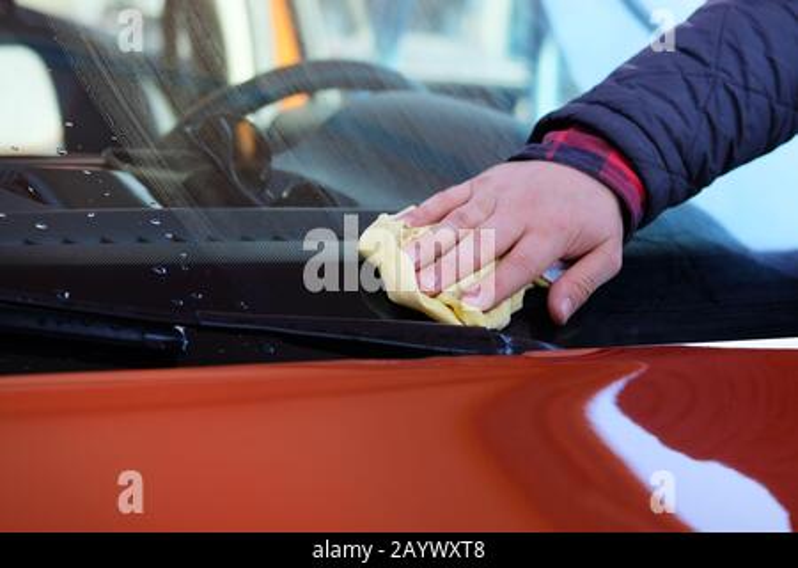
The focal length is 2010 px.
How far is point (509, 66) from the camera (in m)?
2.959
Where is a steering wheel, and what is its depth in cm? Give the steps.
Position in the image: (249, 142)
Edge pixels: (187, 183), (385, 68)
Size in the image = √((385 − 187)² + (183 − 68)²) = 229 px
Real size ≈ 32.0 cm
Depth = focal length × real size ÷ size in the image = 2010 × 32.0 ÷ 229 = 280.9 cm
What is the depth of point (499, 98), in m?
2.952
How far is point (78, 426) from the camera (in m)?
2.238
